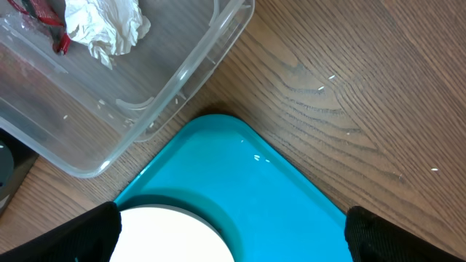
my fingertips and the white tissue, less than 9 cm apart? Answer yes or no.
No.

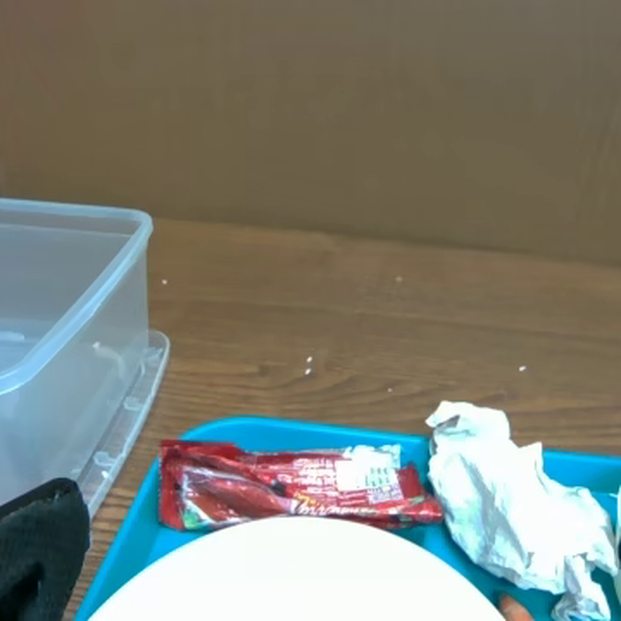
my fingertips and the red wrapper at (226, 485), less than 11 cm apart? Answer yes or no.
No.

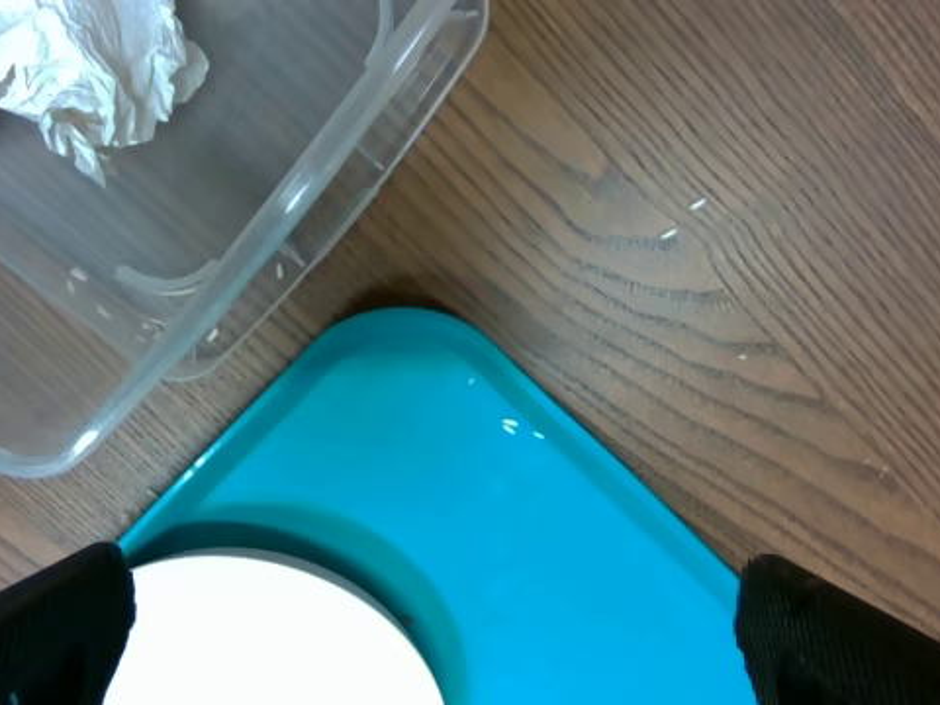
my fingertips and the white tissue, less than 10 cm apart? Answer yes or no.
No.

